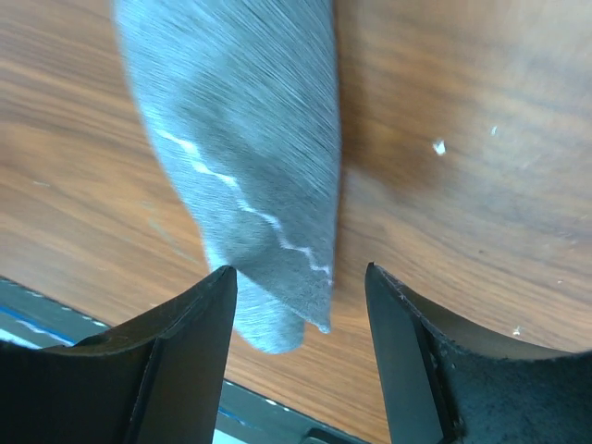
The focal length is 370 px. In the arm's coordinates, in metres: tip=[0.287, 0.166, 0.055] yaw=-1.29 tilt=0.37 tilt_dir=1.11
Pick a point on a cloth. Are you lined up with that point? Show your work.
Cloth: at (233, 78)
Where the gripper would land: (305, 259)
Gap right in the picture ≈ -0.025 m
Gap up in the picture ≈ 0.072 m
Picture right, in the arm's axes = (cos(yaw), sin(yaw)) = (cos(-1.29), sin(-1.29)) = (0.277, -0.961)
Picture up, in the arm's axes = (-sin(yaw), cos(yaw)) = (0.961, 0.277)
Move = gap right * picture right + gap up * picture up = -0.025 * (0.277, -0.961) + 0.072 * (0.961, 0.277) = (0.062, 0.044) m
Target = tip + move = (0.287, 0.166) + (0.062, 0.044) = (0.349, 0.210) m
Distance to move = sqrt(0.062^2 + 0.044^2) = 0.076 m
Lined up (within 0.02 m)? 0.076 >= 0.02, so no
